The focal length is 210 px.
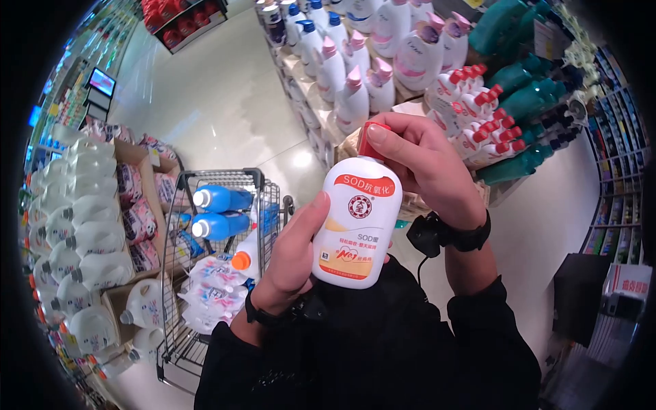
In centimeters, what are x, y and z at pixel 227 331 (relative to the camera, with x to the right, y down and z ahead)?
(-18.0, 19.1, 26.5)

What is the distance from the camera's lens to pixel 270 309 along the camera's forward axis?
215 mm

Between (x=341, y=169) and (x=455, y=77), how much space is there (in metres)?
0.386

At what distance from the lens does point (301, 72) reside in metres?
0.619

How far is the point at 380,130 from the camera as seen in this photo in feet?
0.498

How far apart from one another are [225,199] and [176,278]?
1.277 feet

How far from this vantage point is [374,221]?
0.172 m

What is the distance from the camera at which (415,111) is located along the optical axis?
1.506 feet

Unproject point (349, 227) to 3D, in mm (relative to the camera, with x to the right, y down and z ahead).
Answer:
(9, 12, 174)

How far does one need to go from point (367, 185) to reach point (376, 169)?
0.048 feet

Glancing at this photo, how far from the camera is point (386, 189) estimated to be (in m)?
0.165

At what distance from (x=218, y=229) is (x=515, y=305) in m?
1.534

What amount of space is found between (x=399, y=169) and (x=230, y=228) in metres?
0.701

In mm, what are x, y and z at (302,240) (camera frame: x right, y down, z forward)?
(-29, 22, 170)

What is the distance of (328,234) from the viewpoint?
0.593 ft

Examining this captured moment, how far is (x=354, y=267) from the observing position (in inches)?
7.17

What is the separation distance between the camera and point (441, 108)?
12.99 inches

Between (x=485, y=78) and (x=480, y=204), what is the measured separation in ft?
1.508
